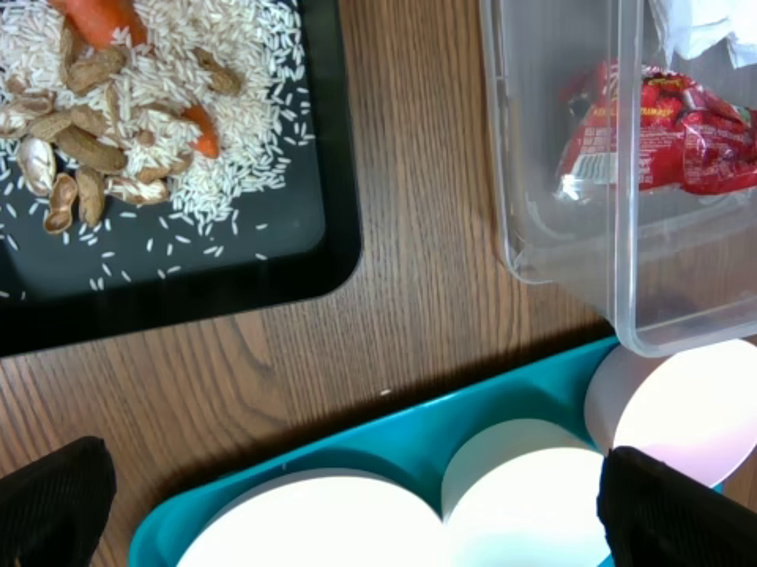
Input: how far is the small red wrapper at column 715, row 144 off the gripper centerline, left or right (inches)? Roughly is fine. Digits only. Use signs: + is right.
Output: 8
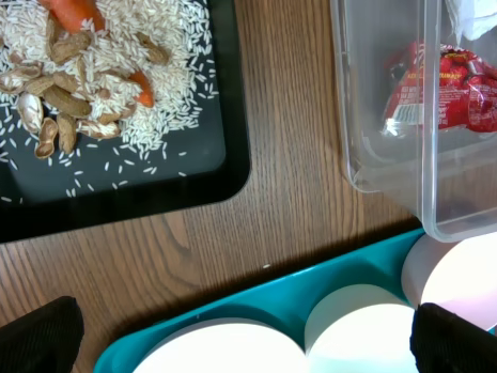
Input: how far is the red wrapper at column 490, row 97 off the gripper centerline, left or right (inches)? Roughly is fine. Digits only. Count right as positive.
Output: 8
